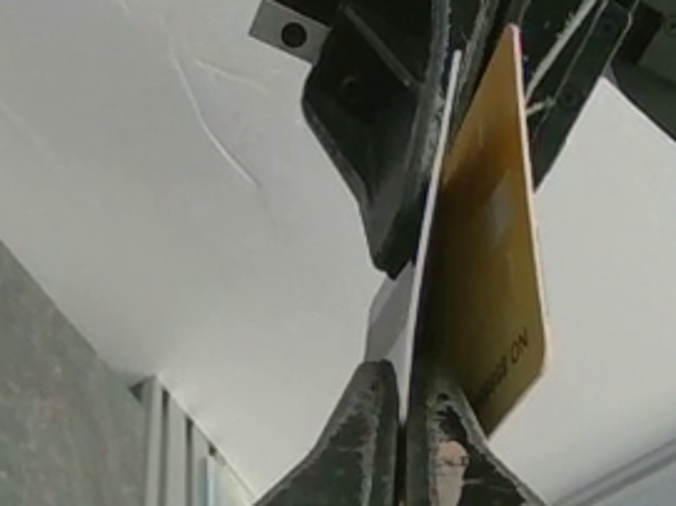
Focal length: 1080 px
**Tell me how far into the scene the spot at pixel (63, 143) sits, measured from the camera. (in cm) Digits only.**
66.9

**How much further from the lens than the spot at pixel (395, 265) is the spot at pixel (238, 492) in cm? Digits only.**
61.0

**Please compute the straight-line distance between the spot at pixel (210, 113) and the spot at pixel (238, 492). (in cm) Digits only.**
28.6

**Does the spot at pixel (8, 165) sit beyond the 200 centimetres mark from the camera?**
no

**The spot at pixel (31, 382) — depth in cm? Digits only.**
59.4

